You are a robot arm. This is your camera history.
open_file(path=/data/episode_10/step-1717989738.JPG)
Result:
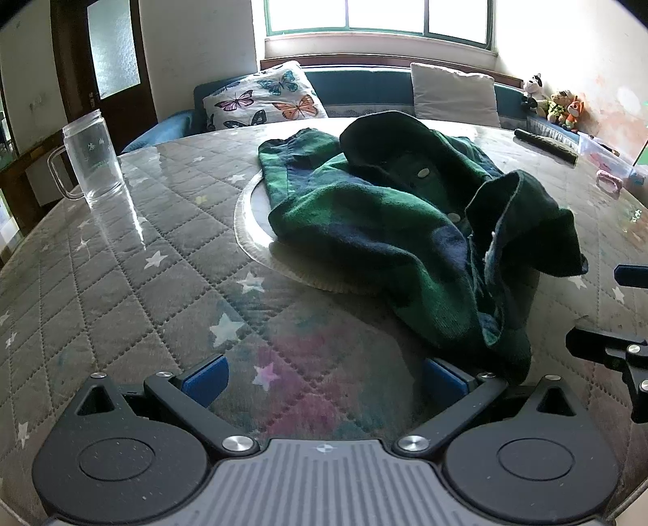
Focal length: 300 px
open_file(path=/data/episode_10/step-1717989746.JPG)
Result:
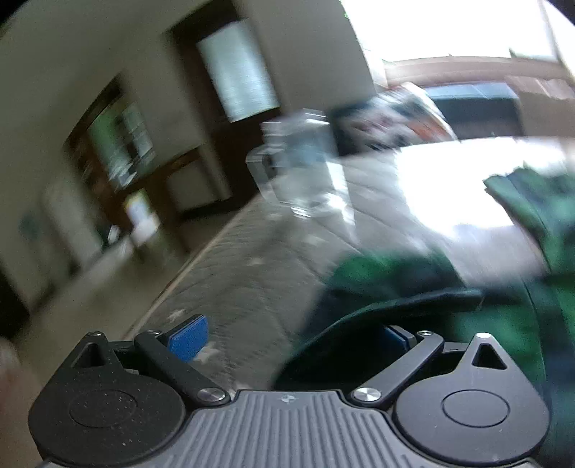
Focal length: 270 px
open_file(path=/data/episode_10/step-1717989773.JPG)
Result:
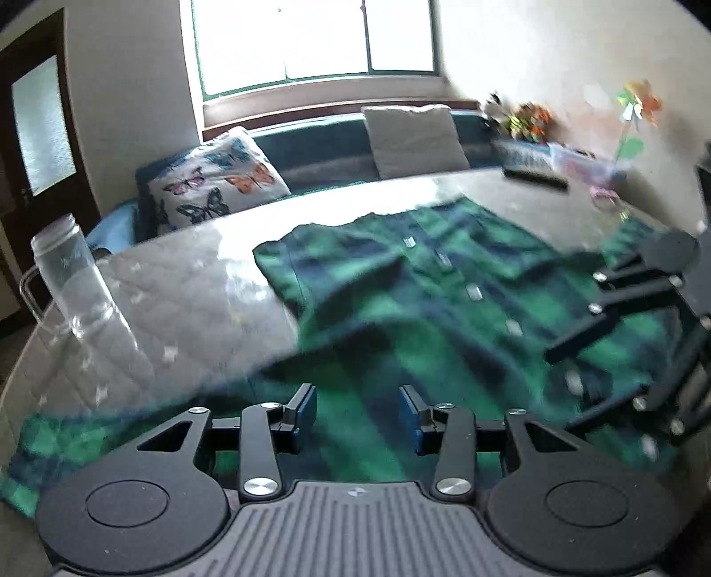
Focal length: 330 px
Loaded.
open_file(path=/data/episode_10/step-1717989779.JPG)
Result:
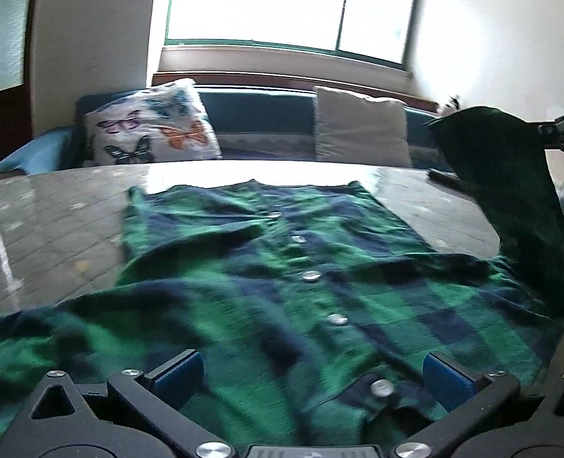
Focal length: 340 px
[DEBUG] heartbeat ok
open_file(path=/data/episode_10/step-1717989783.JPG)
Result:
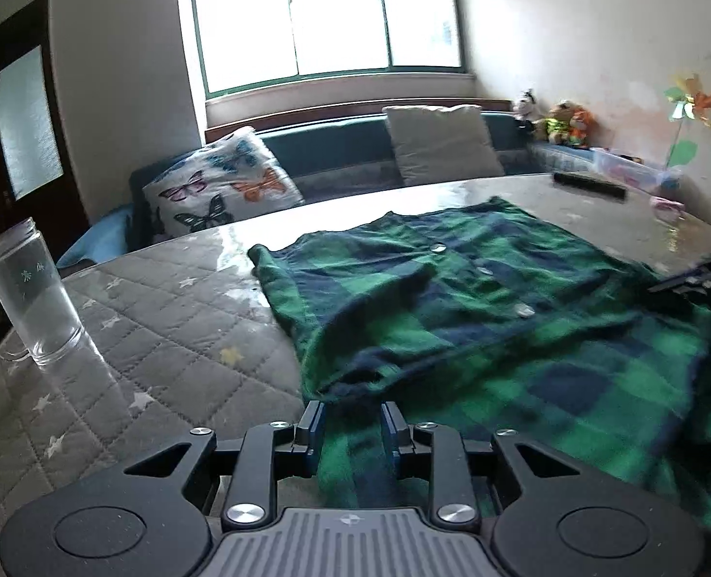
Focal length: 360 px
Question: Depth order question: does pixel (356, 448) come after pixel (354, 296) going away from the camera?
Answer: nope

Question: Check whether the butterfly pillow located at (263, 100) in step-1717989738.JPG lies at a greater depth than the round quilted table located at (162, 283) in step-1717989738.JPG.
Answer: yep

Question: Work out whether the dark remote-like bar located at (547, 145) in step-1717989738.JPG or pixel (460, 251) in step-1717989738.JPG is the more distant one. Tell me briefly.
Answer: The dark remote-like bar located at (547, 145) in step-1717989738.JPG is the more distant one.

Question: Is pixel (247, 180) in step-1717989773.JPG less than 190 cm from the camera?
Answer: yep

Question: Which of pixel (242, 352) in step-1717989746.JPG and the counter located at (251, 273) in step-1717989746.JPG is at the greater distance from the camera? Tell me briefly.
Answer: That's the counter located at (251, 273) in step-1717989746.JPG.

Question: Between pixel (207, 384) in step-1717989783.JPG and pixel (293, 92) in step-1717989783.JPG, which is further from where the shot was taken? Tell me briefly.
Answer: That would be pixel (293, 92) in step-1717989783.JPG.

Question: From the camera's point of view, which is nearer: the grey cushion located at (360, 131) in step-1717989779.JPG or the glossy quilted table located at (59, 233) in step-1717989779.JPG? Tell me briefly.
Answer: The glossy quilted table is nearer.

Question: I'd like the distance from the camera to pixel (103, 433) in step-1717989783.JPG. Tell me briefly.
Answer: 19.5 cm, roughly.

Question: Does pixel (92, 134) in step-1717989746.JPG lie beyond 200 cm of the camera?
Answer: yep

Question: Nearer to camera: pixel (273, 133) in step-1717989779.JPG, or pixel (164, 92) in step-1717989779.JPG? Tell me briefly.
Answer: It's pixel (164, 92) in step-1717989779.JPG.

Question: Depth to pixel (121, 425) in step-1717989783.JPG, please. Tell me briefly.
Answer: Approximately 20.3 cm.

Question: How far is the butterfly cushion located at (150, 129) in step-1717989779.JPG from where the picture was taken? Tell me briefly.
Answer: Estimated at 149.3 cm.

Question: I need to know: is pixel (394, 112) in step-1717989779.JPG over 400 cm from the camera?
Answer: nope

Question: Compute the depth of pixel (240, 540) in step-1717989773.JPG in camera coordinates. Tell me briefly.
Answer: 4.7 cm from the camera.

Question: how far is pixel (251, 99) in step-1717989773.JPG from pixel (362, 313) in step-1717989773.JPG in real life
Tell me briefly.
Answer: Approximately 248.1 cm.

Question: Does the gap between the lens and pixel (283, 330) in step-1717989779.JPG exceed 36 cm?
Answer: nope

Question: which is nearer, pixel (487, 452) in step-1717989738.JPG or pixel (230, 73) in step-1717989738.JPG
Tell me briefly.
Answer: That would be pixel (487, 452) in step-1717989738.JPG.

